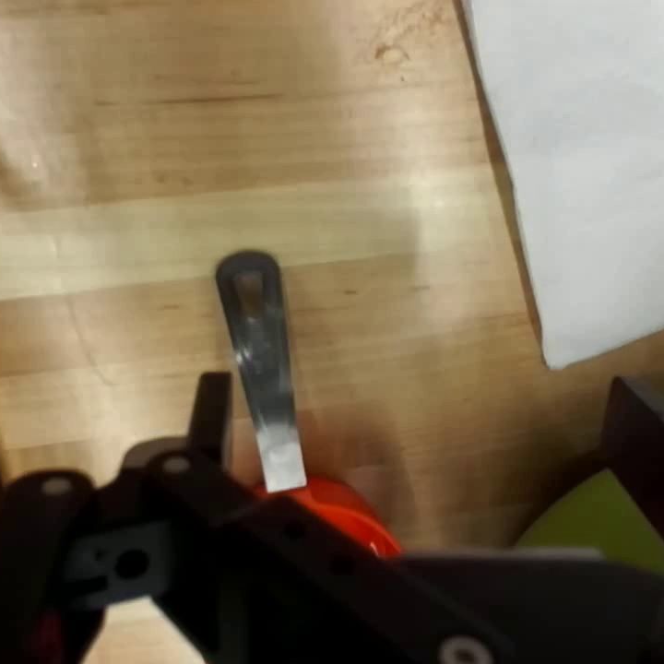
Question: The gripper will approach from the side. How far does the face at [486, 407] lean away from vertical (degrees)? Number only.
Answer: 90

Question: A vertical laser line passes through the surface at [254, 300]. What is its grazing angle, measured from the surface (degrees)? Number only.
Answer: 79

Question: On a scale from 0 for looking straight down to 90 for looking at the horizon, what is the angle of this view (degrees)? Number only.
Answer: 22

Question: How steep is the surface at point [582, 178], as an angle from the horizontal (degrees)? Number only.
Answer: 1

